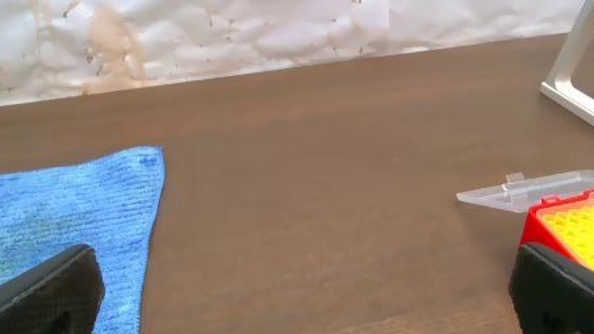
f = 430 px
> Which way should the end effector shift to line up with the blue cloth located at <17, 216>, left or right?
left
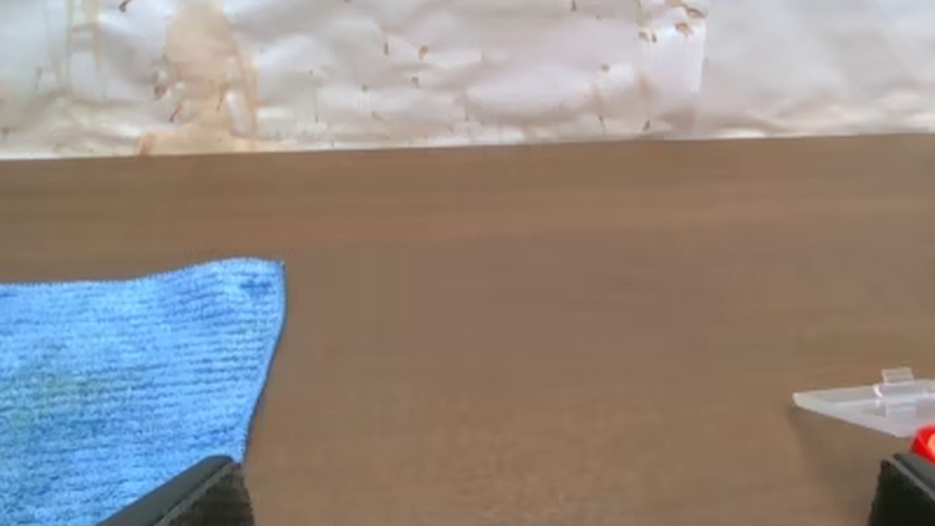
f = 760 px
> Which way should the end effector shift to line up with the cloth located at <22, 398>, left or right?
left
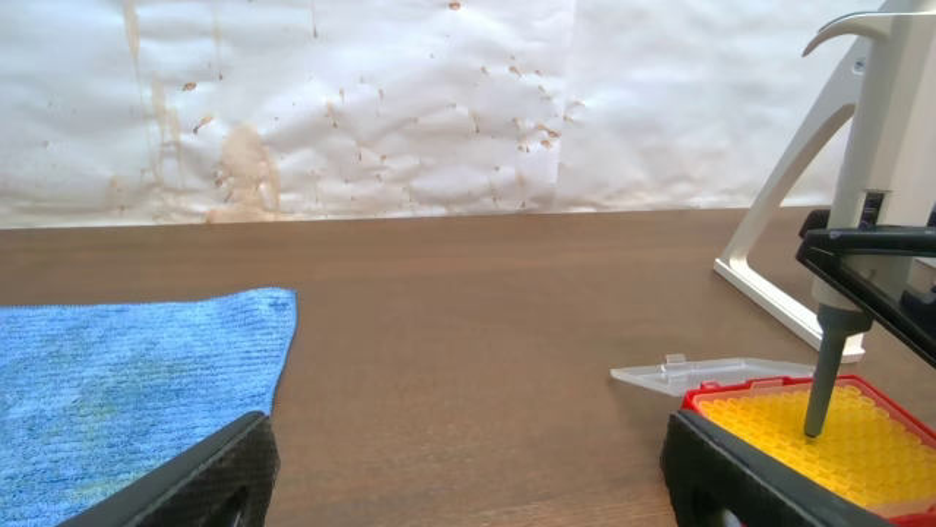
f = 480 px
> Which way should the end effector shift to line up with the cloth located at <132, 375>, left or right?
left
